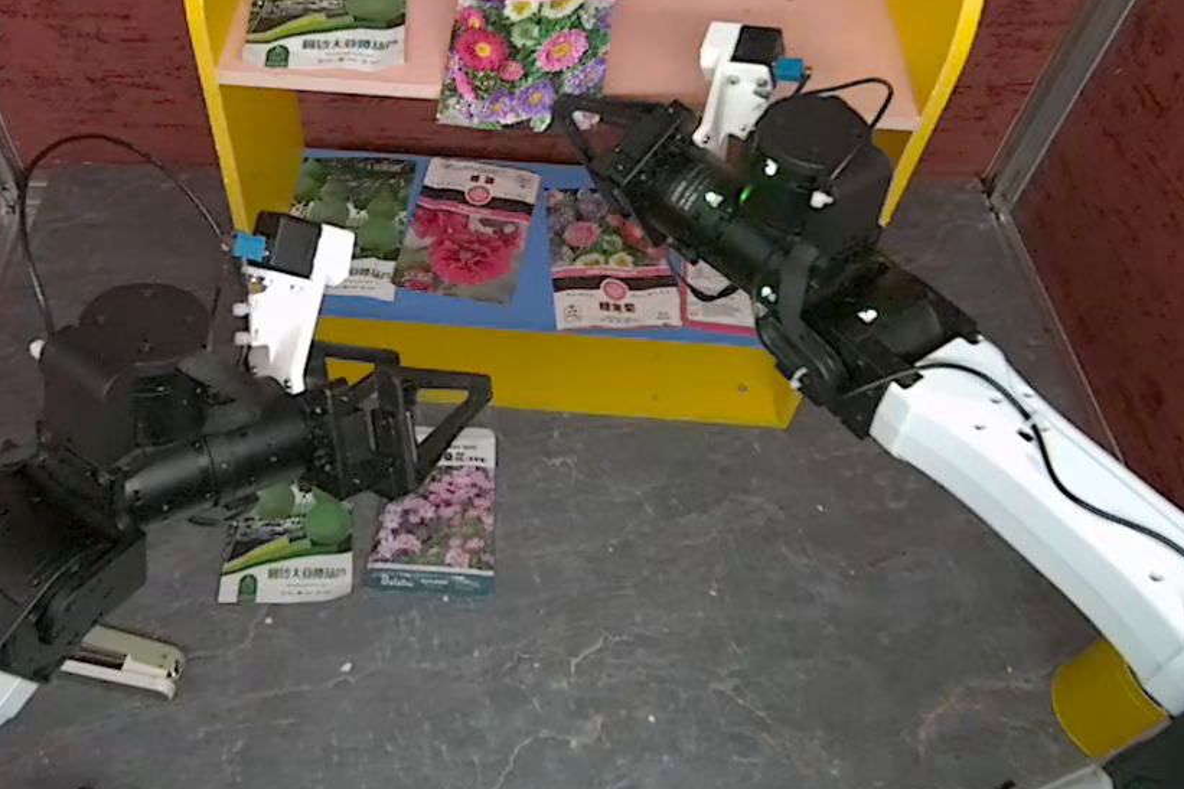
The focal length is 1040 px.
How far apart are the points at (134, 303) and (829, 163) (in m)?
0.344
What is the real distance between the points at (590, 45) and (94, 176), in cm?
73.9
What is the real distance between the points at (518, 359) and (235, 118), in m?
0.338
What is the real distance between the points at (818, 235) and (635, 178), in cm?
12.0
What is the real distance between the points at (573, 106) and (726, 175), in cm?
12.3
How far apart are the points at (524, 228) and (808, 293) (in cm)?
45.4
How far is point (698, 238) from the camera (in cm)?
61.9
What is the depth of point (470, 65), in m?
0.728
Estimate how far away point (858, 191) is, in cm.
51.6
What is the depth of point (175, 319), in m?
0.475
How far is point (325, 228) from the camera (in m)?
0.554
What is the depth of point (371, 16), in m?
0.767
